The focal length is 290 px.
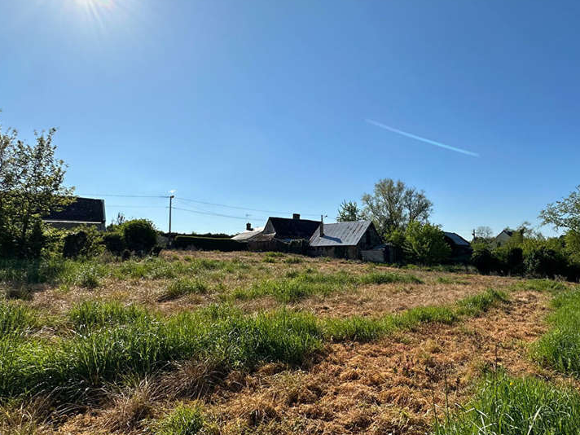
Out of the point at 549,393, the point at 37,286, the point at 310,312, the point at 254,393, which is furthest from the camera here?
the point at 37,286

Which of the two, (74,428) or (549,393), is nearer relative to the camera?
(549,393)

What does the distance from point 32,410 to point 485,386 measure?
4.10 m

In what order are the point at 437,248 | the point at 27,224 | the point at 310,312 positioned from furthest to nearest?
1. the point at 437,248
2. the point at 27,224
3. the point at 310,312

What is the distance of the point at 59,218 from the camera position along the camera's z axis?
33373 mm

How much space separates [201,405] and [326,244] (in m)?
33.1

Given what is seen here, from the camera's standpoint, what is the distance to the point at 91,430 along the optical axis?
2.57 metres

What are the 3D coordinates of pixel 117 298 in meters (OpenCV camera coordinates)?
(-3.65, 1.92, 7.07)

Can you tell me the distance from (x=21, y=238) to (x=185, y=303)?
10018 millimetres

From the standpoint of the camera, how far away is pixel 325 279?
11393 millimetres

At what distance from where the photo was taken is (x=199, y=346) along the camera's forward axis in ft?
13.0

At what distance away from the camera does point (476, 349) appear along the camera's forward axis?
4.10 metres

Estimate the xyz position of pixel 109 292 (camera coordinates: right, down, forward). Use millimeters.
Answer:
(-4211, 1970, 7824)

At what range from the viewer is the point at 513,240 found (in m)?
24.9

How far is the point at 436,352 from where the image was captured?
13.3ft

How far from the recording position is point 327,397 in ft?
9.84

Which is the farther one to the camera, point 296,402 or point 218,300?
point 218,300

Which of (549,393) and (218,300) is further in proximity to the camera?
(218,300)

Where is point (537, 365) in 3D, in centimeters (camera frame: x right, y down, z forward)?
(360, 217, 346)

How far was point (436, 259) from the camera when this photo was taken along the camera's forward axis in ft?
84.1

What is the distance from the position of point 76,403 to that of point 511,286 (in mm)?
15932

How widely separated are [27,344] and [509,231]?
2182 inches

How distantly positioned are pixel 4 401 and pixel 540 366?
6.18 m
